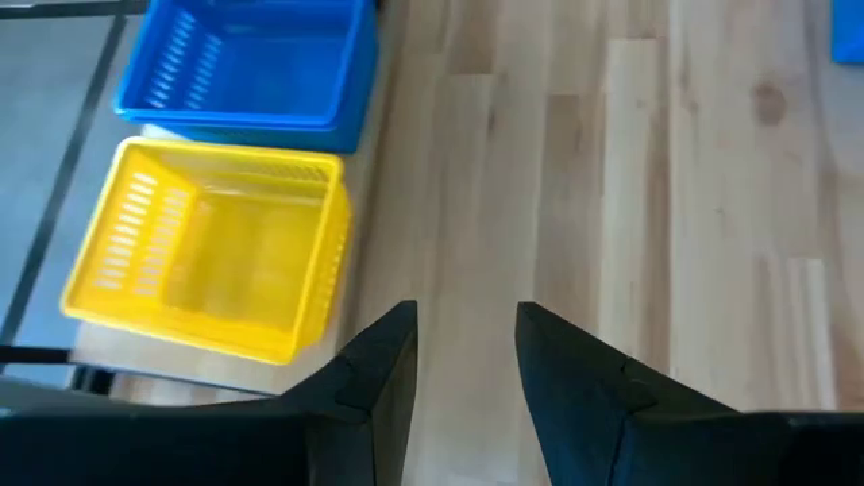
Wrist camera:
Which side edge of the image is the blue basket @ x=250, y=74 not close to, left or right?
Right.
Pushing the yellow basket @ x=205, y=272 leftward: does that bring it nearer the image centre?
No.
